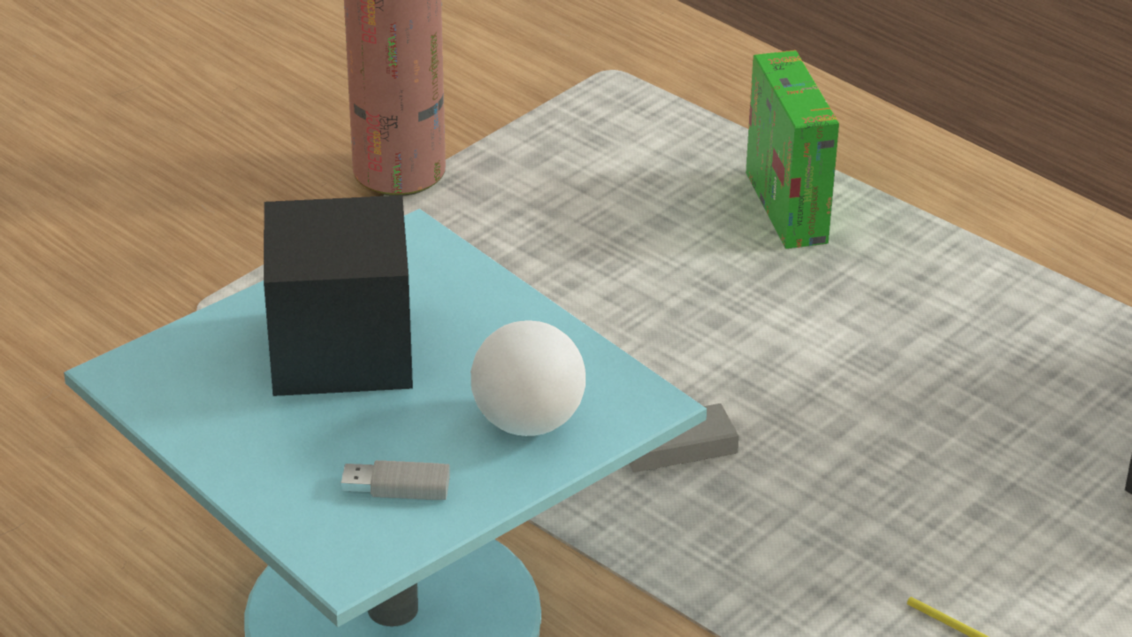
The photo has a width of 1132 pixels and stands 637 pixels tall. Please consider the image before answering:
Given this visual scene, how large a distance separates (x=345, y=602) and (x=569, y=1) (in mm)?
719

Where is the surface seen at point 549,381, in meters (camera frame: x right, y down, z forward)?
(-0.007, 0.025, 0.960)

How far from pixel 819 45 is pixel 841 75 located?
0.073 meters

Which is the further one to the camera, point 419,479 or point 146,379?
point 146,379

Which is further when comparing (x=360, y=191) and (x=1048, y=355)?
(x=360, y=191)

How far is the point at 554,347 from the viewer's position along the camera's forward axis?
0.965 meters

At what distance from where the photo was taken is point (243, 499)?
3.137 ft

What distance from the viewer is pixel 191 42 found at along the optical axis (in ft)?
4.944

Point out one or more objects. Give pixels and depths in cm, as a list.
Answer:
- box [791, 149]: 129.1 cm
- USB stick [398, 479]: 95.3 cm

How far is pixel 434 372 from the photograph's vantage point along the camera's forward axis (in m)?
1.022

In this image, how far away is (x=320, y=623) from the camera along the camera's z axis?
3.548 feet

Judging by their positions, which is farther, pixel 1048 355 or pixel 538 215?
pixel 538 215

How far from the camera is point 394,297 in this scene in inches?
38.75

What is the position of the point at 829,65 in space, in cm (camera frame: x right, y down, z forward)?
(31.7, -30.4, 289.3)

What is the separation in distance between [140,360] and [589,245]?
36.4 cm

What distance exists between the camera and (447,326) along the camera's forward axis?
1.049 m

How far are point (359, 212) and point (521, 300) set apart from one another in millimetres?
91

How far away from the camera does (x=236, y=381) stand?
101.6 cm
